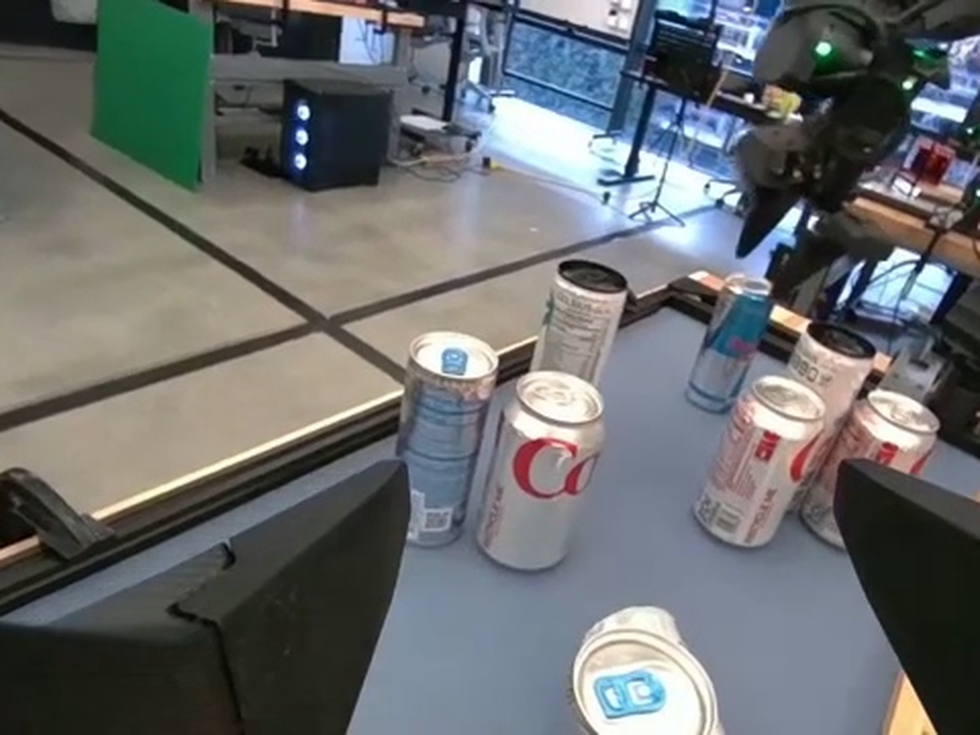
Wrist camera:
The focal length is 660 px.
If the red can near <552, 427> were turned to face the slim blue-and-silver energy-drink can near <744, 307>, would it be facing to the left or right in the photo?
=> Right
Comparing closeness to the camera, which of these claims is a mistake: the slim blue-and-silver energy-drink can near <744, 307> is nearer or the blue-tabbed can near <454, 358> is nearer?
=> The slim blue-and-silver energy-drink can is nearer
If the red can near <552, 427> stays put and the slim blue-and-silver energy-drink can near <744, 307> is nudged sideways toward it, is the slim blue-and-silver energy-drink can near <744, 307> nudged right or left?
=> Left
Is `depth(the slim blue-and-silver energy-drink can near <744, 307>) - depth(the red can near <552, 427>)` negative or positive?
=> Positive
